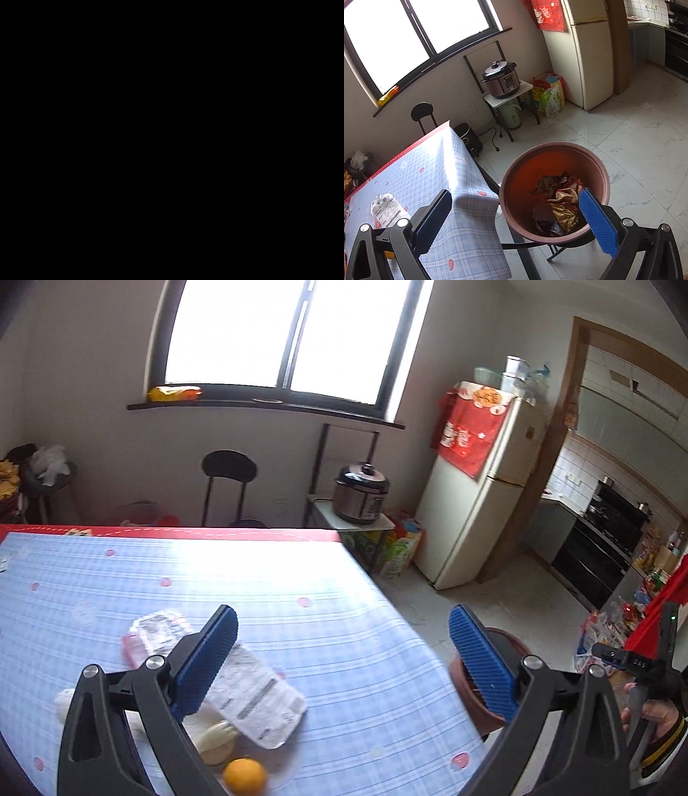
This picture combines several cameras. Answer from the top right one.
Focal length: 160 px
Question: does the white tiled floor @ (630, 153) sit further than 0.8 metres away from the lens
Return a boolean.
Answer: true

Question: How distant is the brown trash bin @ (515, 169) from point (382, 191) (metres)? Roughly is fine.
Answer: around 0.65 metres

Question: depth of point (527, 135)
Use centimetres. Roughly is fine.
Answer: around 153 centimetres

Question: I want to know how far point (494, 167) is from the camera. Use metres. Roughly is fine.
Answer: around 1.39 metres

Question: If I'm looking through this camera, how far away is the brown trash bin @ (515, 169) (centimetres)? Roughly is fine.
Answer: around 42 centimetres

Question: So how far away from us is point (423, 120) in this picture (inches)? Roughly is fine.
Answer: around 54 inches

